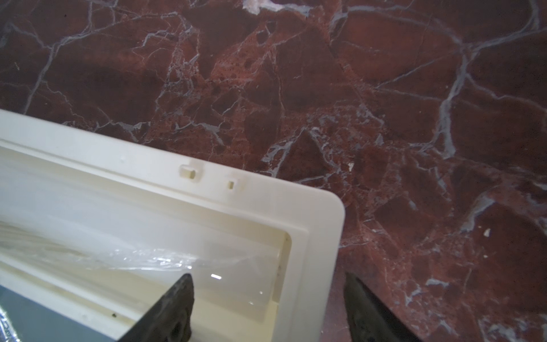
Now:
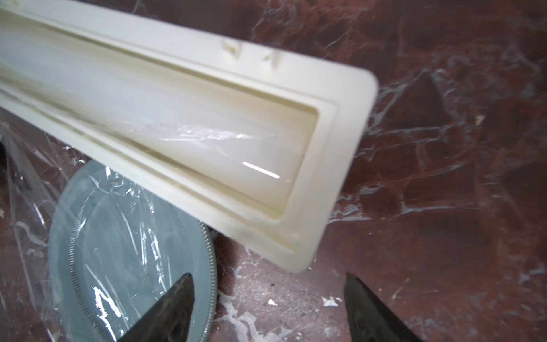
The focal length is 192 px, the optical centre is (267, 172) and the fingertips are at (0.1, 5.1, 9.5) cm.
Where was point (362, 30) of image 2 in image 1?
[250, 97]
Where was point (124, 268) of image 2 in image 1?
out of view
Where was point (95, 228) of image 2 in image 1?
out of view
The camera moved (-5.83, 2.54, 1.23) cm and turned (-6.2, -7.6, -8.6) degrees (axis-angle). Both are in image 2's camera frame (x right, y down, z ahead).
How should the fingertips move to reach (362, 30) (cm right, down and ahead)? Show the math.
Match in image 1: (250, 97)
Lens distortion: small
With the camera's turn undone = (250, 97) rotated by (6.2, 7.6, 8.6) degrees = (289, 72)
Parallax in x = 289 - 362 = -73 px
Pixels from centre = 289 - 267 = 22 px
Depth = (focal length * move right - pixels from centre * move ahead) / parallax = (192 * (-5.83) - 22 * 1.23) / (-73) = (-1119.36 - 27.06) / (-73) = -1146.42 / (-73) = 15.7 cm
Right of the camera ≈ 7.8 cm
Down from the camera ≈ -10.8 cm
From the fingertips = (right, down, depth) - fingertips = (7.8, -10.8, 15.7) - (0.1, 5.1, 9.5) = (7.7, -15.9, 6.2) cm
Would closing now pinch that exact spot? no
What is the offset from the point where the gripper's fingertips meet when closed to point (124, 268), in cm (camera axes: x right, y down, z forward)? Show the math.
Match in image 1: out of view, so can't triangulate
Estimated depth ≈ 20.6 cm
Right of the camera ≈ -15.3 cm
Down from the camera ≈ 9.6 cm
From the fingertips = (right, down, depth) - fingertips = (-15.3, 9.6, 20.6) - (0.1, 5.1, 9.5) = (-15.4, 4.5, 11.1) cm
Would closing now pinch that exact spot? no
